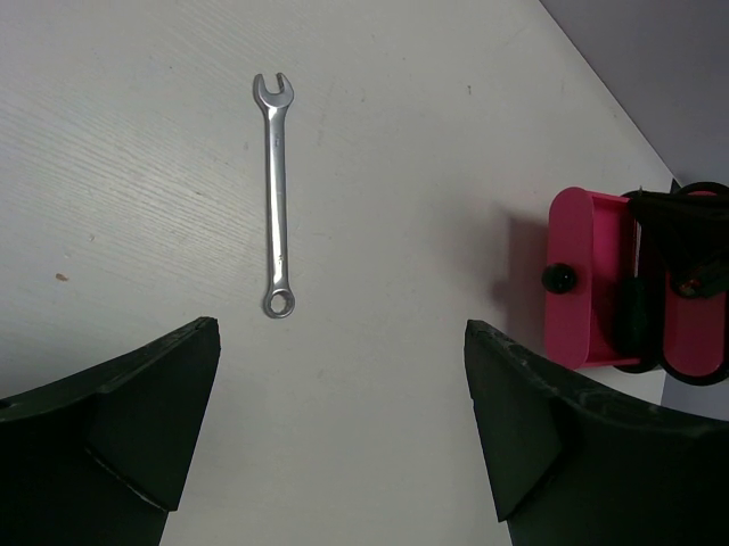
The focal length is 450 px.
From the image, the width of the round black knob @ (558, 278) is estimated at 3.2 centimeters.
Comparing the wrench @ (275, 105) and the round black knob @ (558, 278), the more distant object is the round black knob.
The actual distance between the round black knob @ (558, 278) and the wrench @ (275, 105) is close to 29.8 centimeters.
